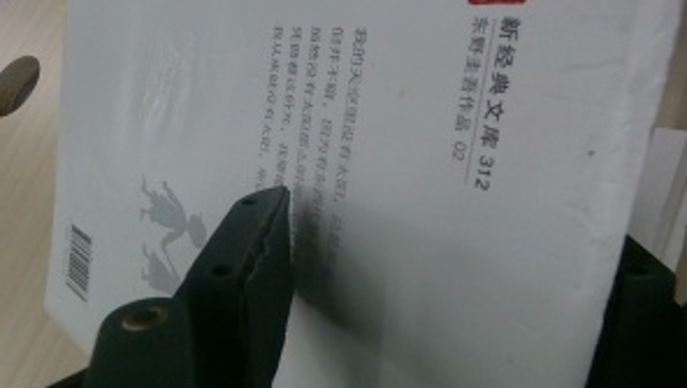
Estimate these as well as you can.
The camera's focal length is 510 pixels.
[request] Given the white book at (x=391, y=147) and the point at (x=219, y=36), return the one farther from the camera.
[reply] point at (x=219, y=36)
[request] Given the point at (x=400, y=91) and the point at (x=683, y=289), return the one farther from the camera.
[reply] point at (x=683, y=289)
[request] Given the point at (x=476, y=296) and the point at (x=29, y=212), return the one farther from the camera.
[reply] point at (x=29, y=212)
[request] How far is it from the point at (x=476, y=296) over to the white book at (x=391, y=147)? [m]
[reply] 0.031
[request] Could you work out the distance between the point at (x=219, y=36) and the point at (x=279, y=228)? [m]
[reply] 0.080
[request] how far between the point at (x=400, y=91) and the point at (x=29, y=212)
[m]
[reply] 0.292
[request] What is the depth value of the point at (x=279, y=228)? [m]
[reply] 0.096
